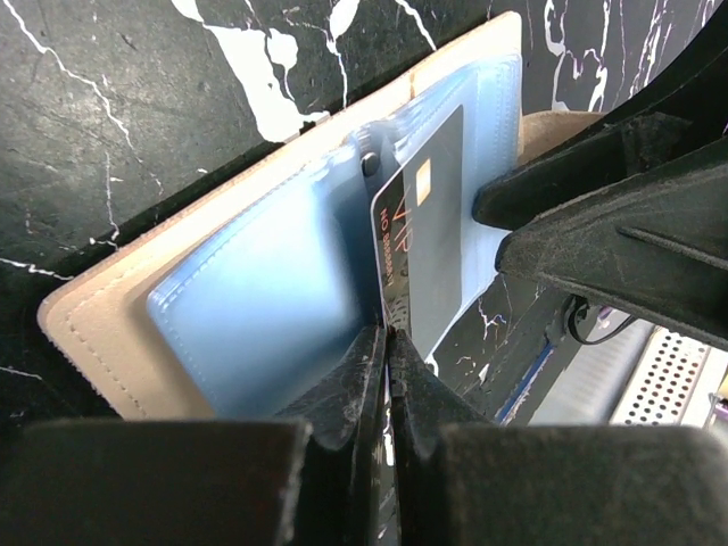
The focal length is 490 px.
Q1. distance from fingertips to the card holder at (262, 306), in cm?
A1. 5 cm

